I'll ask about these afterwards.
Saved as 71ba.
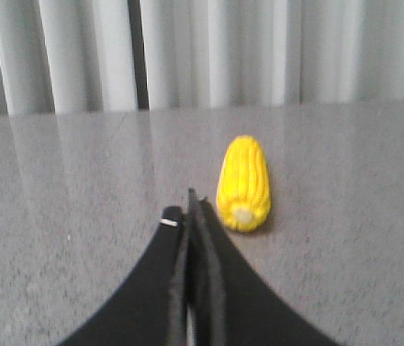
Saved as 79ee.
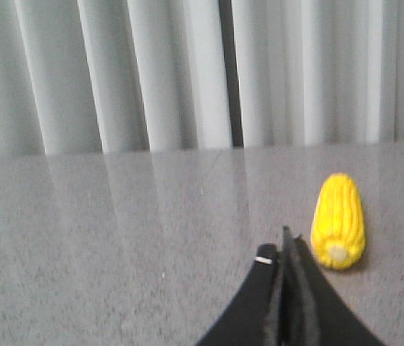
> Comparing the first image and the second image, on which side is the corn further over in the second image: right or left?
right
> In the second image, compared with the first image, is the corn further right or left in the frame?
right
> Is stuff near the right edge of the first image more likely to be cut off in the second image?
yes
